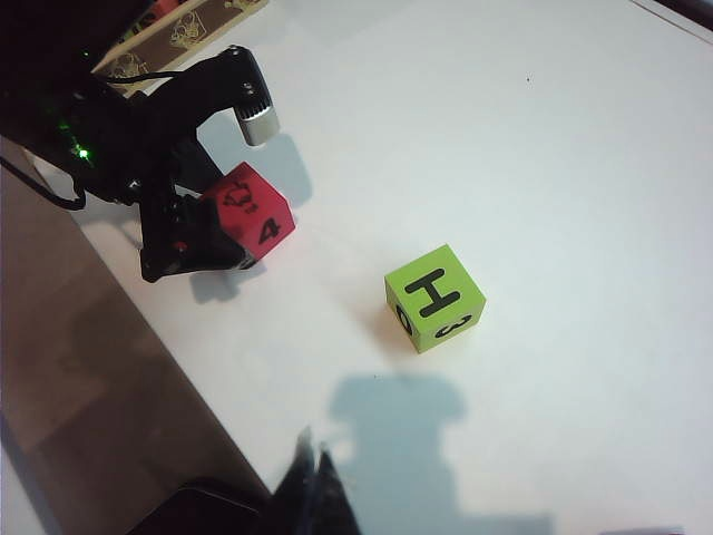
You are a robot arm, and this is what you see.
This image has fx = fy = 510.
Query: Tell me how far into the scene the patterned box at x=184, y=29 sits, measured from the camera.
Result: 51.0 cm
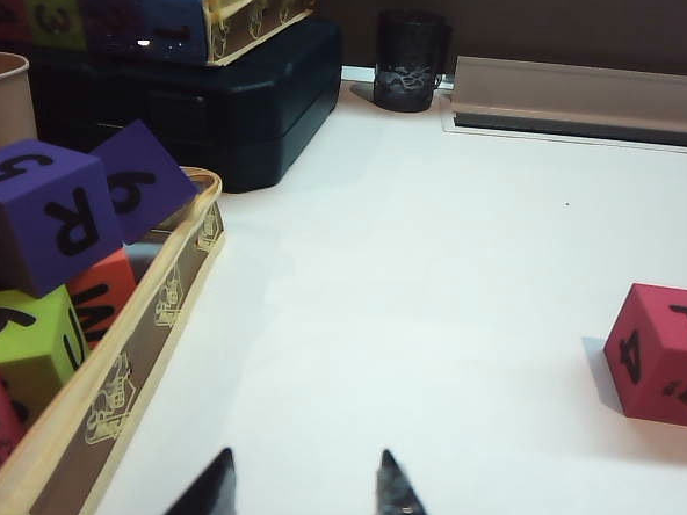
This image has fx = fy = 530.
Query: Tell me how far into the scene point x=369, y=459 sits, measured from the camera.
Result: 24.3 cm
